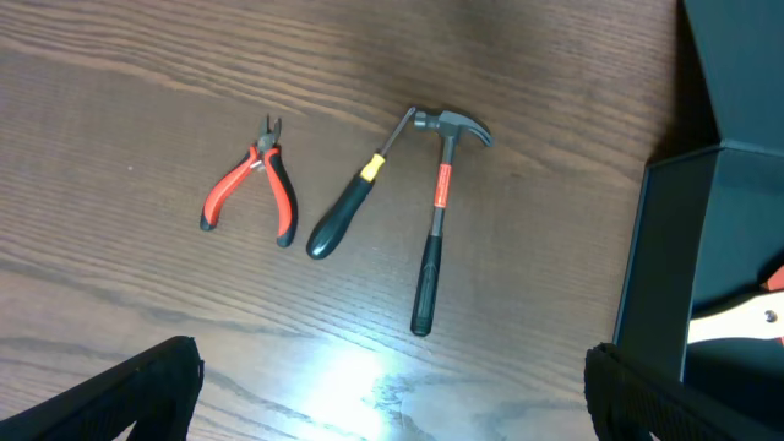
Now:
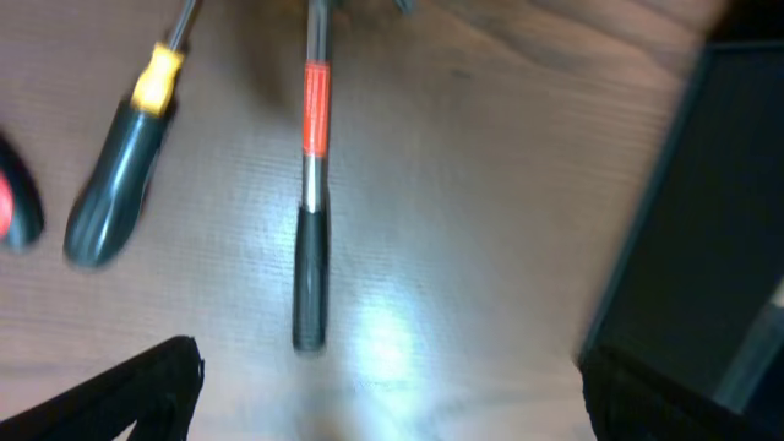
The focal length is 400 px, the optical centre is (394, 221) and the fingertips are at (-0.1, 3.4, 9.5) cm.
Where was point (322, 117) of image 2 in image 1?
[445, 188]
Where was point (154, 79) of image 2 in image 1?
[372, 167]
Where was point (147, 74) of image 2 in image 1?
[369, 165]
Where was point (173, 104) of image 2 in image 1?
[374, 180]
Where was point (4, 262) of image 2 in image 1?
[276, 249]
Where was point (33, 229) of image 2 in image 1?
[292, 235]
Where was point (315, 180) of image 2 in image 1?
[438, 219]
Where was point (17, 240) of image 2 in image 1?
[284, 239]
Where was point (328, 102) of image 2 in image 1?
[449, 182]
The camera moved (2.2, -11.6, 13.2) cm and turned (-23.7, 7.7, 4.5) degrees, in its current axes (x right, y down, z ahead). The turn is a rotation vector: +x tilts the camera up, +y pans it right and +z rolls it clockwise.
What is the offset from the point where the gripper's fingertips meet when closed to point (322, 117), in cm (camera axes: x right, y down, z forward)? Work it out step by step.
In image 1: (445, 188)
Lens distortion: small
Without the rotation = (445, 188) rotated by (23.7, -7.7, -4.5) degrees = (383, 3)
Parallax in y = 3 - 117 = -114 px
Pixels from centre = 3 - 221 = -218 px
Depth = (focal length * move down - pixels from centre * move ahead) / parallax = (400 * (-11.6) - (-218) * 13.2) / (-114) = (-4640 - (-2877.6)) / (-114) = -1762.4 / (-114) = 15.5 cm
Right of the camera = (x - centre x) * depth / focal length = (322 - 394) * 15.5 / 400 = -2.8 cm
Down from the camera = (y - centre y) * depth / focal length = (117 - 221) * 15.5 / 400 = -4.0 cm
Offset = (right, down, depth) - fingertips = (-2.8, -4.0, 15.5) - (-0.1, 3.4, 9.5) = (-2.7, -7.4, 6.0) cm
Between the fingers? no
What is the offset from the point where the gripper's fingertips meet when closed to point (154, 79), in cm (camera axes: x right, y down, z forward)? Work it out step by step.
In image 1: (372, 167)
Lens distortion: small
Without the rotation = (372, 167) rotated by (23.7, -7.7, -4.5) degrees = (296, -21)
Parallax in x = 296 - 154 = 142 px
Pixels from centre = 296 - 394 = -98 px
Depth = (focal length * move right - pixels from centre * move ahead) / parallax = (400 * 2.2 - (-98) * 13.2) / 142 = (880 - (-1293.6)) / 142 = 2173.6 / 142 = 15.3 cm
Right of the camera = (x - centre x) * depth / focal length = (154 - 394) * 15.3 / 400 = -9.2 cm
Down from the camera = (y - centre y) * depth / focal length = (79 - 221) * 15.3 / 400 = -5.4 cm
Offset = (right, down, depth) - fingertips = (-9.2, -5.4, 15.3) - (-0.1, 3.4, 9.5) = (-9.1, -8.8, 5.8) cm
Between the fingers? no
